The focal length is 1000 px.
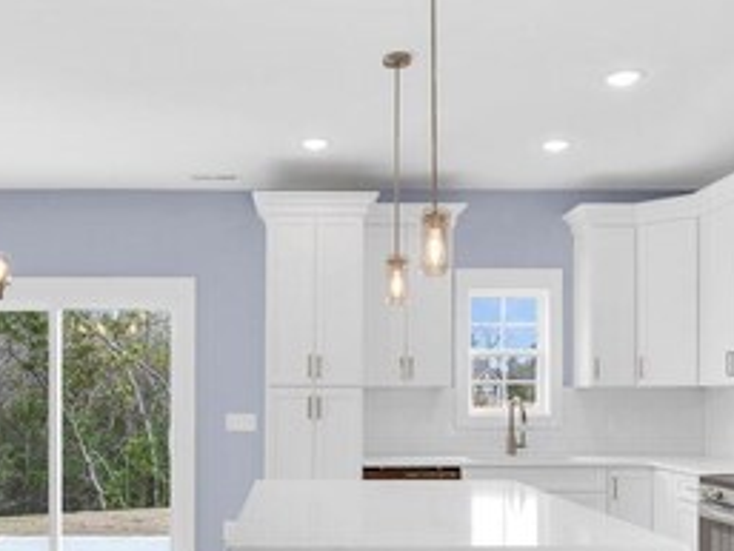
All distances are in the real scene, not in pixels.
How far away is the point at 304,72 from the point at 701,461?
3438mm

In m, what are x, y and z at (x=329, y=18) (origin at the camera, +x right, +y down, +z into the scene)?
(-0.15, -0.94, 3.86)

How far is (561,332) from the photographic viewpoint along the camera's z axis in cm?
667

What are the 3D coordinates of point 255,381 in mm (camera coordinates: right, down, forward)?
(-742, 704, 6519)

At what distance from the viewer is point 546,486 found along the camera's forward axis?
593cm

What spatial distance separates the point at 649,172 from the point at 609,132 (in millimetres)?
1046

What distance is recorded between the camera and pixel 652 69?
453 cm

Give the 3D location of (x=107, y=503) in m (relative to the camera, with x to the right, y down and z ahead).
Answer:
(-1.74, 1.52, 6.40)

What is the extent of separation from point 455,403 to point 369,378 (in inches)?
26.0

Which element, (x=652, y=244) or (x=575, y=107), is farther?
(x=652, y=244)

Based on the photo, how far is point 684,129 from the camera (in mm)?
5449

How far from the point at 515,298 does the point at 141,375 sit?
2.55m

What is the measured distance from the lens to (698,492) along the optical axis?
16.9 ft

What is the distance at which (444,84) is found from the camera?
4.64 meters

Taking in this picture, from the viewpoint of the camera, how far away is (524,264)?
6.74 meters

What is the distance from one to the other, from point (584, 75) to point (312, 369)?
2.45 metres

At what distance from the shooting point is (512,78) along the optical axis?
459 cm

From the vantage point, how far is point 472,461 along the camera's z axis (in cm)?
606

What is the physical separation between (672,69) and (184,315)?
340cm

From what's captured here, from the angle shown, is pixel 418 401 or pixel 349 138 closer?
pixel 349 138

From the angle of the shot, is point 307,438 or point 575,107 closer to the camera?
point 575,107
